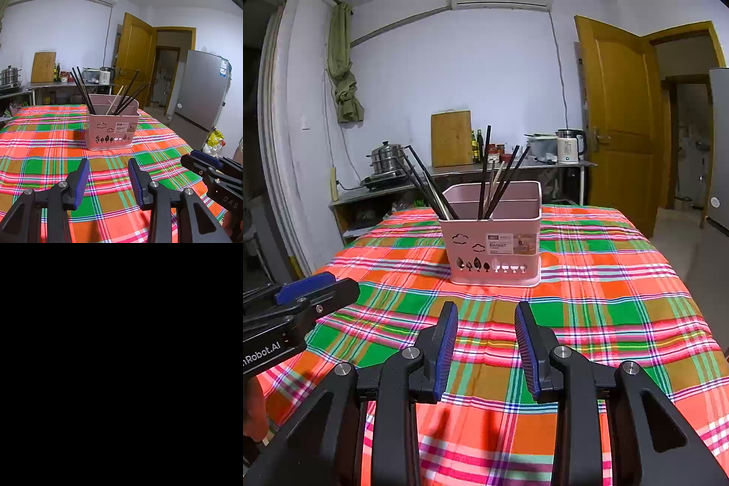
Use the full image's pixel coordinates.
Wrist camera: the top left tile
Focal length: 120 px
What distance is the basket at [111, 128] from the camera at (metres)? 0.325 metres
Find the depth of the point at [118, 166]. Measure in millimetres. 291 millimetres
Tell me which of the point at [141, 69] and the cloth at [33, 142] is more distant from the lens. the point at [141, 69]
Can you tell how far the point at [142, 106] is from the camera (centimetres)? 242.0 centimetres
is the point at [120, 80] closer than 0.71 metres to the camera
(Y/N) N
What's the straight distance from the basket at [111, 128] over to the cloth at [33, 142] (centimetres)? 24.3 centimetres
